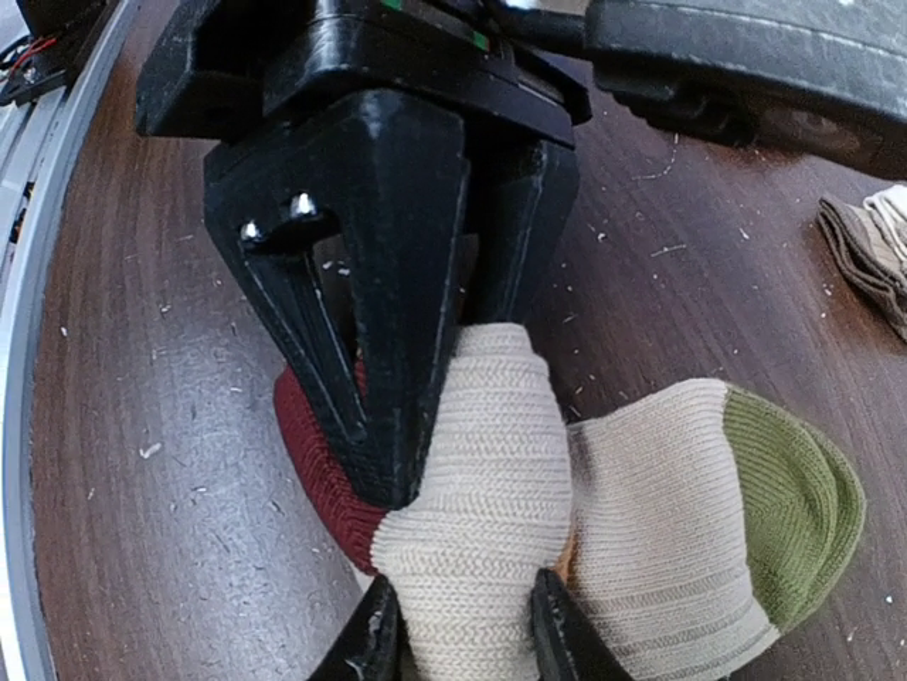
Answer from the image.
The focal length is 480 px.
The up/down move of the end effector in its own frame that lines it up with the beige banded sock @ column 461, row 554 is 2 centimeters up.
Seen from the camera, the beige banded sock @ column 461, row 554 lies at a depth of 8 centimeters.
